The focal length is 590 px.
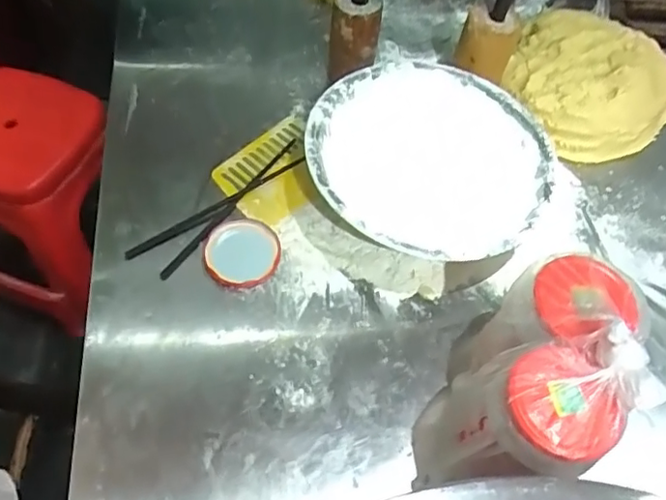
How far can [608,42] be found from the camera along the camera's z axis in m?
0.795

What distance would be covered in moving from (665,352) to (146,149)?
75.8 centimetres

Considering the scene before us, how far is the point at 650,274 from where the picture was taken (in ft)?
2.320

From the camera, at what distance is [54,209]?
1.140m

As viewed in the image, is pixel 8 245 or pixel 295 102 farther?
pixel 8 245

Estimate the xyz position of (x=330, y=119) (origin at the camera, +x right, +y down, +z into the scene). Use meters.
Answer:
(-0.003, -0.153, 0.693)

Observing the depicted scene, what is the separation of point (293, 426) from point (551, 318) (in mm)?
264

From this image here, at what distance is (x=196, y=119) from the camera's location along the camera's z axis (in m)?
0.982

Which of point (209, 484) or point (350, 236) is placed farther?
point (350, 236)

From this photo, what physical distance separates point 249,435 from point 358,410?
10.9 centimetres

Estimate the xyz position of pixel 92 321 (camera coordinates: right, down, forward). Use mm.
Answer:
(-253, 75, 623)

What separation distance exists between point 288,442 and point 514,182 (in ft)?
1.272

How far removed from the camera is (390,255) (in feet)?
2.223

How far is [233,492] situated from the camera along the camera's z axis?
1.785 ft

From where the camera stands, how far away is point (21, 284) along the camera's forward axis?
1.326 meters

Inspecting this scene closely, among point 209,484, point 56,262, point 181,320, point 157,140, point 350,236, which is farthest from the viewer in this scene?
point 56,262

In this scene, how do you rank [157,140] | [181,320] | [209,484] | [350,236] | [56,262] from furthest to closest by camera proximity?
[56,262]
[157,140]
[350,236]
[181,320]
[209,484]

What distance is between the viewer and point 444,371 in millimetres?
608

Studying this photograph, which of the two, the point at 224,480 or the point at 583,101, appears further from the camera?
the point at 583,101

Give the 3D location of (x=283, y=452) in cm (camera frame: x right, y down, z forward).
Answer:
(-4.6, 19.0, 55.9)

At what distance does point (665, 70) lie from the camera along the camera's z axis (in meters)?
0.788

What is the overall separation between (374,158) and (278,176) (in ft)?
0.390

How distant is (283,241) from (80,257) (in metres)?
0.679
